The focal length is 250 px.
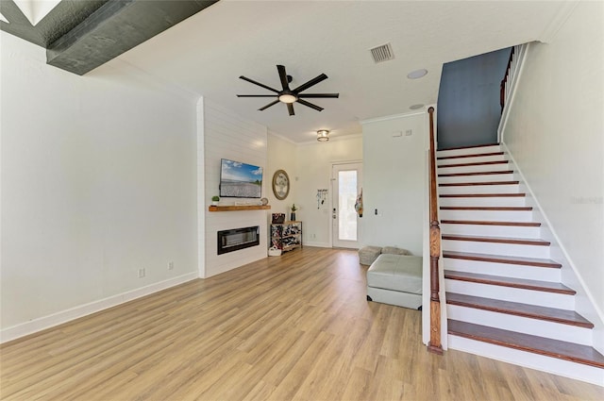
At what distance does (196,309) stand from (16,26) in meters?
3.24

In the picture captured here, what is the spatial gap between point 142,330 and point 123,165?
2.00 m

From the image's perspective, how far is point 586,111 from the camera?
1.98m

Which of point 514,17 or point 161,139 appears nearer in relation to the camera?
point 514,17

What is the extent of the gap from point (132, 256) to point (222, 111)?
2.82 meters

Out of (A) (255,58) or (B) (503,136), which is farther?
(B) (503,136)

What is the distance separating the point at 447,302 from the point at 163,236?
3.68m

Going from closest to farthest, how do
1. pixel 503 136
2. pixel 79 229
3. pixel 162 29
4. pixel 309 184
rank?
pixel 162 29 → pixel 79 229 → pixel 503 136 → pixel 309 184

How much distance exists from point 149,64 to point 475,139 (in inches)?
249

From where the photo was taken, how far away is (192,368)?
1908 millimetres

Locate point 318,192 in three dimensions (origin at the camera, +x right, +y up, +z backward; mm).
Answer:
(466, 213, -6949)

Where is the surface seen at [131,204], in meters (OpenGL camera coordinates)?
(-2.24, -0.05, -3.23)

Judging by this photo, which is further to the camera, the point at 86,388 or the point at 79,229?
the point at 79,229

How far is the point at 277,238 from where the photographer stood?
596 cm

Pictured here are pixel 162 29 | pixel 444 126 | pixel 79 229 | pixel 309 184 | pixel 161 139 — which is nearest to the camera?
pixel 162 29

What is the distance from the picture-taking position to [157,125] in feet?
11.7

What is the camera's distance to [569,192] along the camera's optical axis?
2.22 meters

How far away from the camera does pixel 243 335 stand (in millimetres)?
2377

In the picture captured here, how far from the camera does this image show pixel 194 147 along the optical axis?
4152 mm

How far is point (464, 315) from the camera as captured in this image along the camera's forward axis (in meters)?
2.29

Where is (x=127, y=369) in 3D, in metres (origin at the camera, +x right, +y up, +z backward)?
(-1.34, -1.30, -1.90)

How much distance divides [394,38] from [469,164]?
8.50ft

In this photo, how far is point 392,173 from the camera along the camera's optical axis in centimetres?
519
